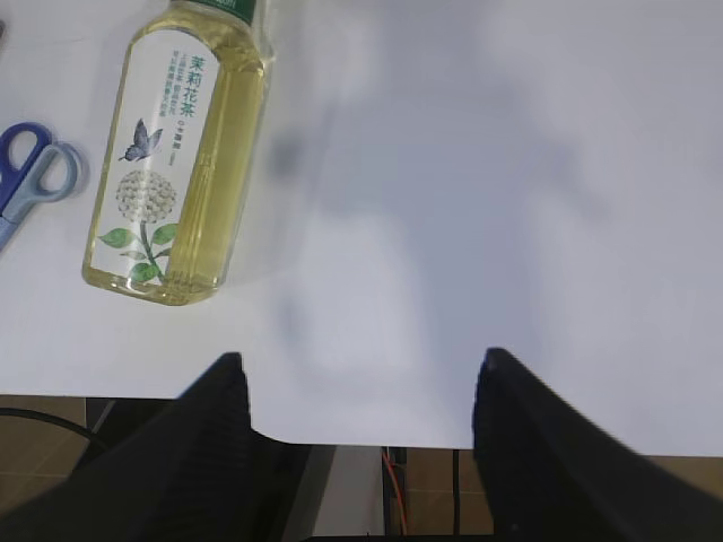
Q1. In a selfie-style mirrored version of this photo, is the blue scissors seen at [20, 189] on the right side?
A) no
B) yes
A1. B)

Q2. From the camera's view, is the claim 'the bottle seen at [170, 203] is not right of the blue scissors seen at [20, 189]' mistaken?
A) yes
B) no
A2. A)

